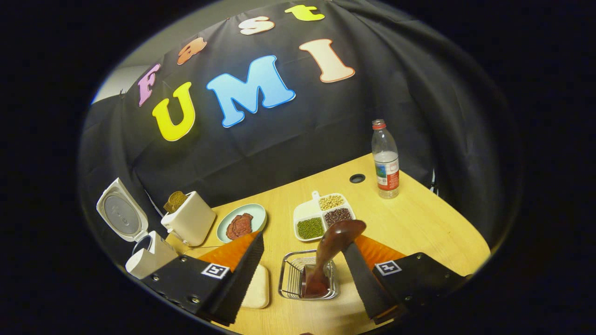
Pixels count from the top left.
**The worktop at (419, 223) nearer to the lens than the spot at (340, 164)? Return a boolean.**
true

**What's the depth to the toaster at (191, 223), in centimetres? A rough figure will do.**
40 centimetres

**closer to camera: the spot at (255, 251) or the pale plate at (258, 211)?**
the spot at (255, 251)

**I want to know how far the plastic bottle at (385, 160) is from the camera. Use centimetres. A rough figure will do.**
27 centimetres

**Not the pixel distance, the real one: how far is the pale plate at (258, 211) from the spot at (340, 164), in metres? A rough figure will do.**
0.40 metres

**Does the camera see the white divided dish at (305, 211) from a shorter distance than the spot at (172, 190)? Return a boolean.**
true

